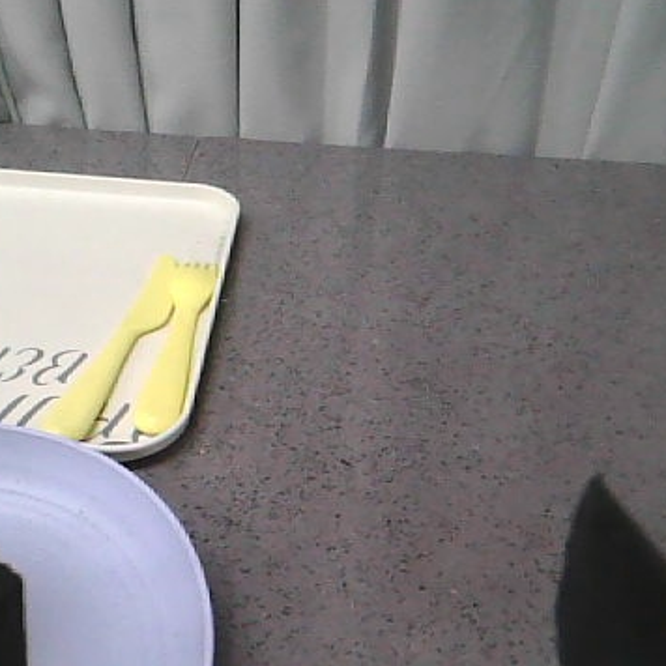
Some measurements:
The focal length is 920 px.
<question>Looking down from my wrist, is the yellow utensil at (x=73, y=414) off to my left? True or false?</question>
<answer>True</answer>
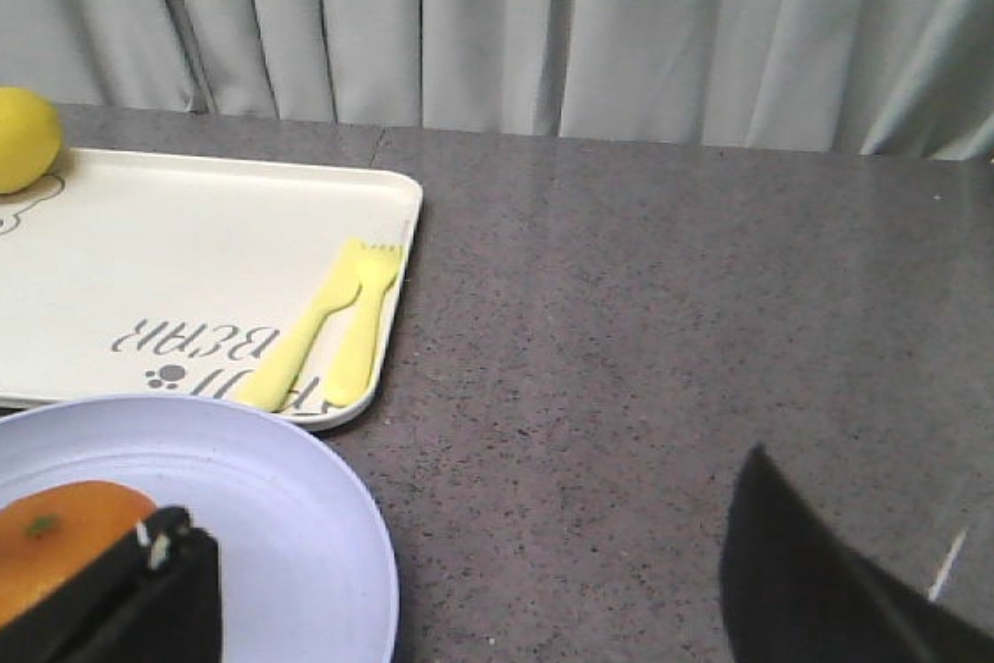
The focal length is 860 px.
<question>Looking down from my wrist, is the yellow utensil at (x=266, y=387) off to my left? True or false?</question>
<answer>True</answer>
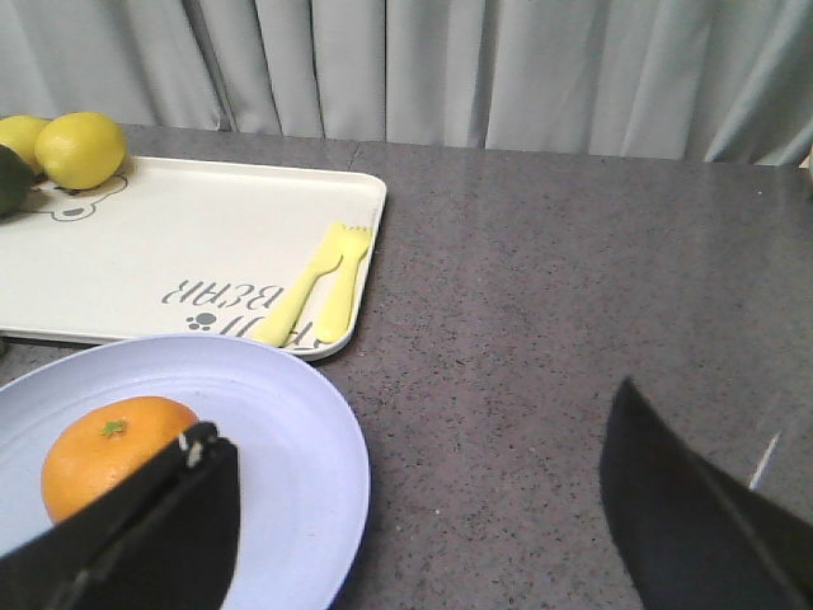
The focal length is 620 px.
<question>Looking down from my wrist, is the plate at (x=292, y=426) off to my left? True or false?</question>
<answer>True</answer>
